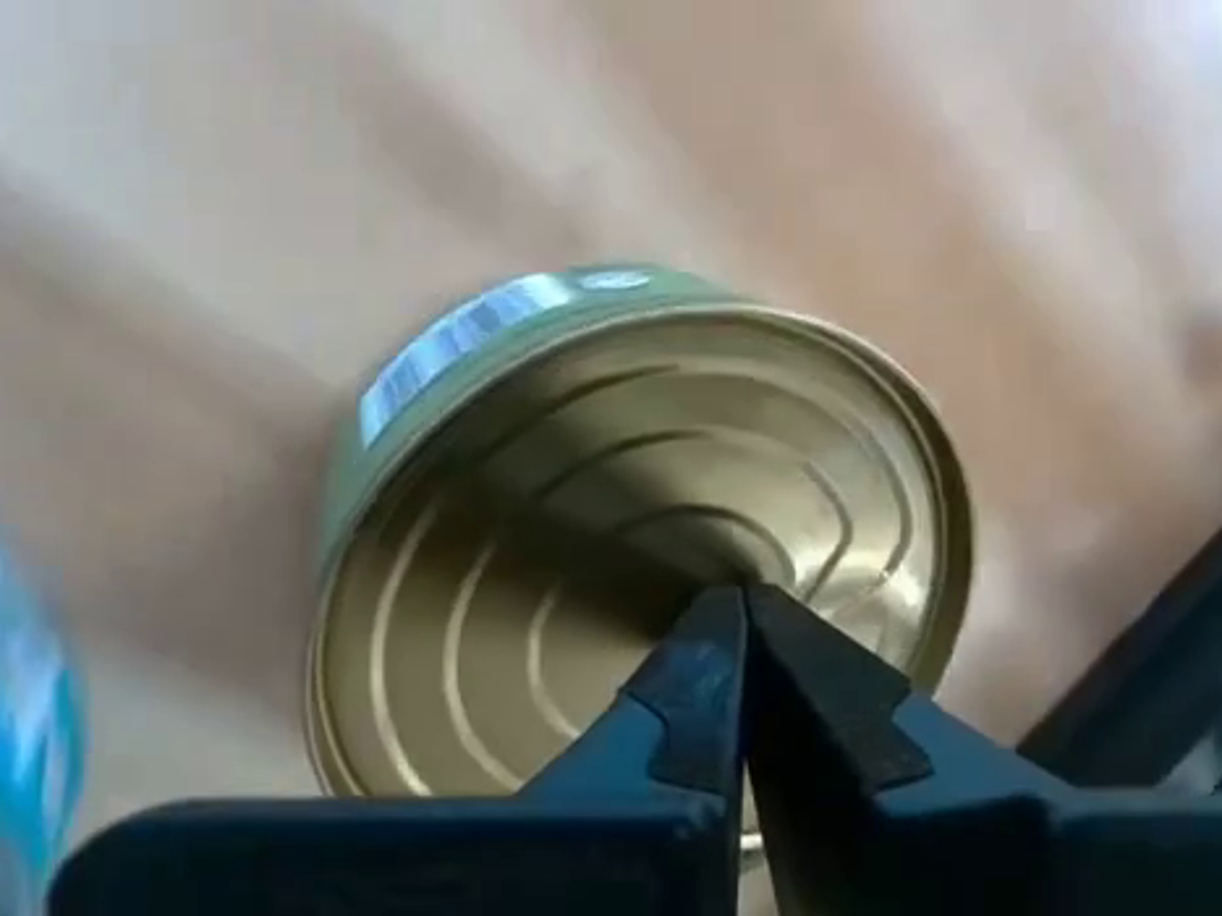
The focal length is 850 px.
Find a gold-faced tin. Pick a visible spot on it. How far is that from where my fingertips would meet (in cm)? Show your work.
Where the fingertips would meet: at (748, 617), depth ≈ 10.9 cm
Gold-faced tin: at (645, 535), depth ≈ 10.7 cm
Ahead = object depth - fingertip depth = 10.7 - 10.9 = -0.2 cm
Right of the fingertips ≈ -1.3 cm
Down from the fingertips ≈ -1.1 cm
Distance = sqrt(ahead^2 + right^2 + down^2) = sqrt((-0.2)^2 + (-1.3)^2 + (-1.1)^2) = 1.7 cm
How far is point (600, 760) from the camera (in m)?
0.062
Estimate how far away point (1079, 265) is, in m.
0.136
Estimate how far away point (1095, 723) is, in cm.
17.6
